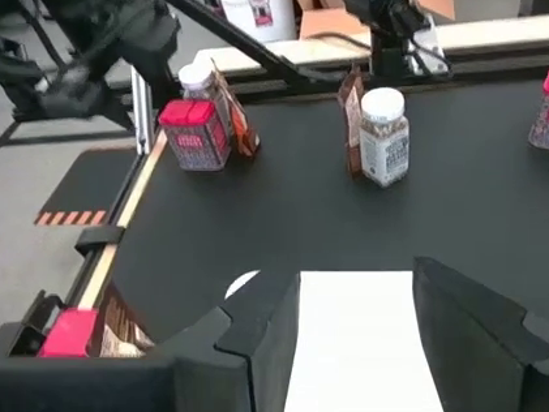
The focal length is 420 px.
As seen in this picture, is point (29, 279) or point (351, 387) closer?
point (351, 387)

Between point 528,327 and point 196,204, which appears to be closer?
point 528,327

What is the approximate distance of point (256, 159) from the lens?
58.0 cm

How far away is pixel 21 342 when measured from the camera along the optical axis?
1.334ft

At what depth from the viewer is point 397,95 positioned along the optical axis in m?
0.44

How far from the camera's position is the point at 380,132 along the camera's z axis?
0.44 meters

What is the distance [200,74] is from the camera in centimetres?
54.5

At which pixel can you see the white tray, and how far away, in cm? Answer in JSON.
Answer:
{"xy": [350, 351], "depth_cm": 30.2}

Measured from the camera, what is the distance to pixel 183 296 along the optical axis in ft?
1.49

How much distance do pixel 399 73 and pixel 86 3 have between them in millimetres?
415

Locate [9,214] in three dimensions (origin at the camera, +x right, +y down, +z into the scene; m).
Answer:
(-1.161, 0.036, 1.992)

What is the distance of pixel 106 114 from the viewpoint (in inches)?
18.53

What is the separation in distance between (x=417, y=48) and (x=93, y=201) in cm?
166.6

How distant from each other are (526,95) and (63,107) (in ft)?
1.88

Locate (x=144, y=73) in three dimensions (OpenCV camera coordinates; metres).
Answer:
(-0.155, -0.159, 0.521)

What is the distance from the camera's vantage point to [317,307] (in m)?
0.33

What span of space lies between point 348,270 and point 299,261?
0.179 ft

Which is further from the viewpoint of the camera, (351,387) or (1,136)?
(1,136)
